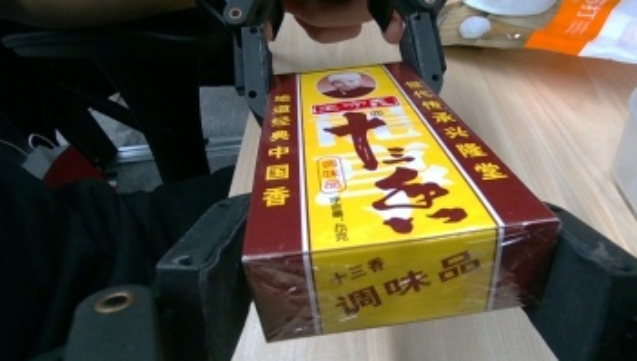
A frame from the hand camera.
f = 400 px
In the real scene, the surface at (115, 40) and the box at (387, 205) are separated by 375 mm, point to point.
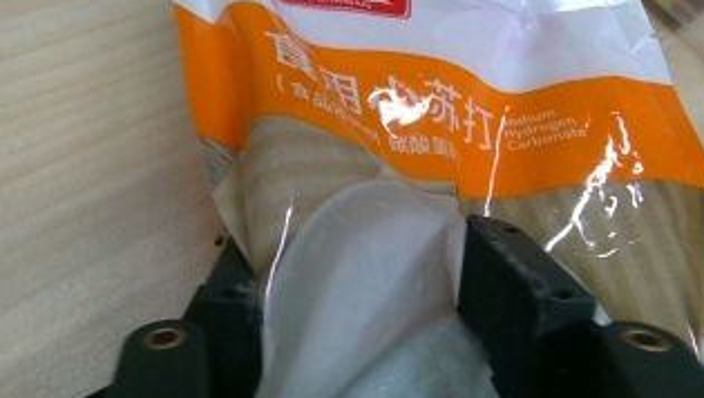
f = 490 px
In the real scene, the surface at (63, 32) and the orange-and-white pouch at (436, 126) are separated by 114 mm, point to point.
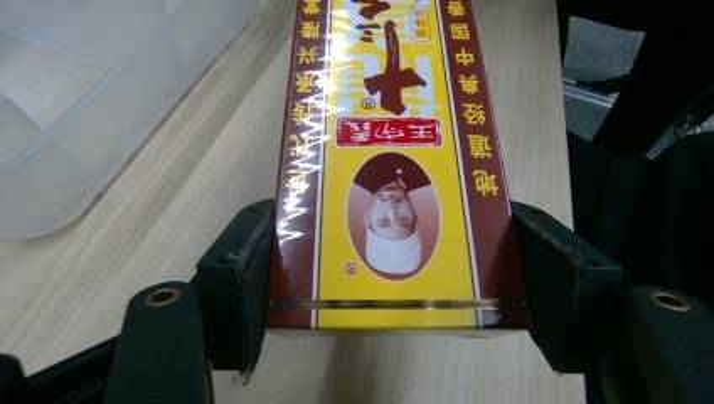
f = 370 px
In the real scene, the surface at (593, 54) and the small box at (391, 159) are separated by 1607 mm, point to point.
